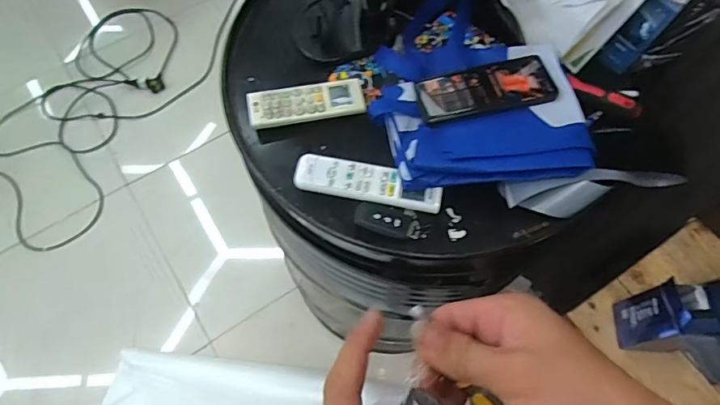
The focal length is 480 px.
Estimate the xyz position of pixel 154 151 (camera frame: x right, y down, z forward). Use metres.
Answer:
(-0.741, -0.183, 1.730)

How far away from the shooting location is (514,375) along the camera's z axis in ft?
0.774

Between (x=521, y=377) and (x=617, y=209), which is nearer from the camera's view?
(x=521, y=377)

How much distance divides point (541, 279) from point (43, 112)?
169.4cm

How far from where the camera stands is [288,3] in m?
0.724

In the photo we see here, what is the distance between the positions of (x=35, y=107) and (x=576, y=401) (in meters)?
1.886

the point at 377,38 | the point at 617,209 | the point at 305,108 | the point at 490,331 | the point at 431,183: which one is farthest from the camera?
the point at 617,209

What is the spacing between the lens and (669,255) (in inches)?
27.75

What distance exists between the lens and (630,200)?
0.947 metres

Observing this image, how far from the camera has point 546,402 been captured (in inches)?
8.96

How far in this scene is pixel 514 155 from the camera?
547 mm

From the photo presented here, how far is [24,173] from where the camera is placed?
155.1 cm

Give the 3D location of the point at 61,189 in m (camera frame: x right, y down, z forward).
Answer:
(-0.967, -0.041, 1.553)

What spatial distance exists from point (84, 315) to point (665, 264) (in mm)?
1530

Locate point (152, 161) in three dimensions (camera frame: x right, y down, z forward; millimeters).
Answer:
(-760, -150, 1753)

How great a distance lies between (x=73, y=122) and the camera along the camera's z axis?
162.4 centimetres

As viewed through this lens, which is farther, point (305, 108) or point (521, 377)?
point (305, 108)

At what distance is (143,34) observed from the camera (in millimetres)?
1835

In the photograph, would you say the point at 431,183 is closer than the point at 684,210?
Yes

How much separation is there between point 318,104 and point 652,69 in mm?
456

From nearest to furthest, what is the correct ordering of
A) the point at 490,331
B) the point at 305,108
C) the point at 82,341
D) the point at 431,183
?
the point at 490,331
the point at 431,183
the point at 305,108
the point at 82,341

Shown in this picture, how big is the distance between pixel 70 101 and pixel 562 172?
5.524 feet

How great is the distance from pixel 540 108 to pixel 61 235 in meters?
1.499
